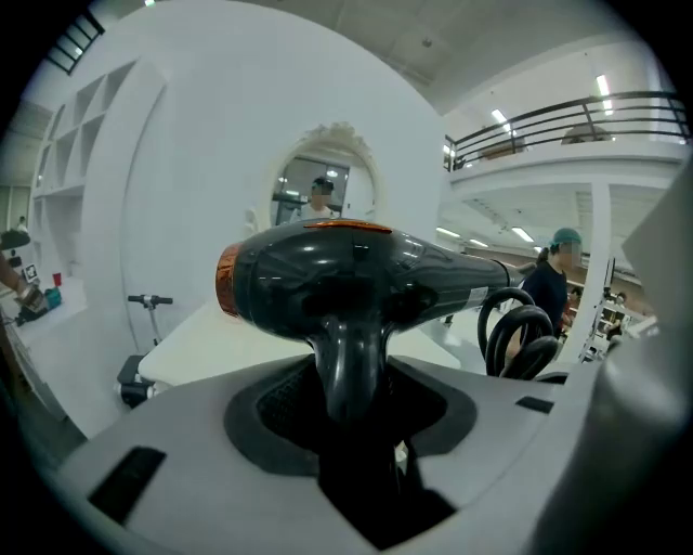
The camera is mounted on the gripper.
quick check: the point at (263, 311) or the point at (301, 139) closer to cam? point at (263, 311)
How far would I have to move to get from the point at (301, 139) to the point at (386, 162) in a straight line? (Unit: cm) 39.5
Please report the distance between the lens and the point at (295, 291). (Unit: cm) 9.4
Looking at this photo, is the point at (386, 162) or the point at (467, 206) farther from where the picture was taken? point at (467, 206)
I need the actual distance from the point at (287, 169) to the point at (467, 206), not the on-screen one. (Unit: cm) 388.6
What's the spatial distance between the point at (263, 311) and the point at (239, 173)? (Unit: cm) 71.3
